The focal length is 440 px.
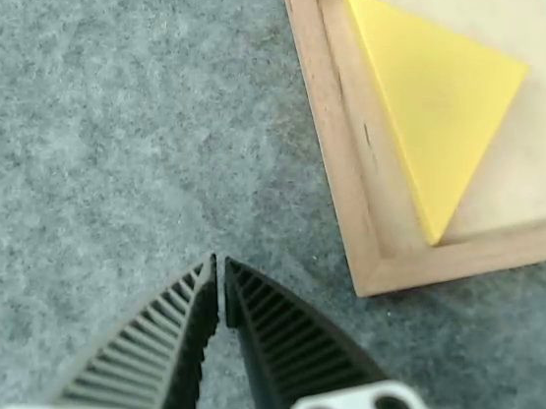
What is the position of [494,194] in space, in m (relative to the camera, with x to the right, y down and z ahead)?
(0.067, -0.003, 0.137)

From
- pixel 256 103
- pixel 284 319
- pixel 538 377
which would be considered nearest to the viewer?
pixel 284 319

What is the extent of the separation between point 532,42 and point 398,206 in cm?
7.0

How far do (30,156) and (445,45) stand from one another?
0.468 ft

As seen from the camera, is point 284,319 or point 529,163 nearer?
point 284,319

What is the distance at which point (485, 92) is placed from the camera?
0.138 meters

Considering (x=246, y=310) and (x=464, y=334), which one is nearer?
(x=246, y=310)

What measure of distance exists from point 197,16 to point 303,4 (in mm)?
38

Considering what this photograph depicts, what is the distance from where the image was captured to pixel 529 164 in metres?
0.138

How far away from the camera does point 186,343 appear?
9.1cm

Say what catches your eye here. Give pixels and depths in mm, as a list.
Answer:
- yellow triangle (432,88): 140 mm
- square tray (333,128): 143 mm
- grey carpet (97,118): 154 mm

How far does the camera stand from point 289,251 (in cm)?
13.8

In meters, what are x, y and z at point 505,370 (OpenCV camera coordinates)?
(0.065, 0.046, 0.126)

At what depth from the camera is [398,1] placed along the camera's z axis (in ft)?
0.505

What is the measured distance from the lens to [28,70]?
0.161 metres

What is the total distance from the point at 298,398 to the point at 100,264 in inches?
3.50

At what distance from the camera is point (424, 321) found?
13.0cm

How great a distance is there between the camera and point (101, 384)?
0.266 feet
